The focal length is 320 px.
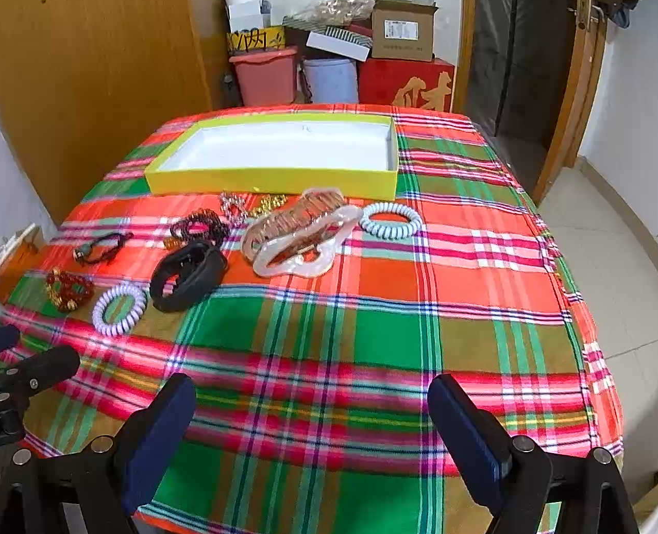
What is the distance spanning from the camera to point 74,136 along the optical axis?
0.709 m

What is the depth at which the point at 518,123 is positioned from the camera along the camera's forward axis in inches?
62.70

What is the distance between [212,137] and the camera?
1.384 ft

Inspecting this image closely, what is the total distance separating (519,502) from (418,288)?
0.187 metres

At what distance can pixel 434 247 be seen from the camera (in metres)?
0.259

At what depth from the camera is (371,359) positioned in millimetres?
190

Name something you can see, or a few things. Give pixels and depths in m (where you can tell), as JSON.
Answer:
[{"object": "doorway", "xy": [542, 50]}, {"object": "plaid cloth", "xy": [363, 333], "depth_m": 0.204}, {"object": "yellow tray", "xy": [270, 179], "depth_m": 0.302}, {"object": "black band", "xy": [186, 274]}, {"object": "lilac spiral hair tie", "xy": [118, 310]}, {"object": "pale blue spiral tie", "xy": [390, 219]}]

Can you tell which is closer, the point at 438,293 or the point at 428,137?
the point at 438,293

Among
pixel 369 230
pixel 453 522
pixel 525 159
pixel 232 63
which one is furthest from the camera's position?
pixel 525 159

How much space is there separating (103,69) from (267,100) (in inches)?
22.30

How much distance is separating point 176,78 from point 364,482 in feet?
3.066

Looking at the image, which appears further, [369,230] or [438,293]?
[369,230]

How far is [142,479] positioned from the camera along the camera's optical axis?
0.059 m

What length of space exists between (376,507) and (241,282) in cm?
17.9

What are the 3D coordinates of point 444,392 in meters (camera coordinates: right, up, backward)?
(0.041, -0.043, -0.100)

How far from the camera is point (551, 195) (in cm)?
125.4

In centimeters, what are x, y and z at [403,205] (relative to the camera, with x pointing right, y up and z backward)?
(6.9, 5.7, -28.6)

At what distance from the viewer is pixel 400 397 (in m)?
0.173
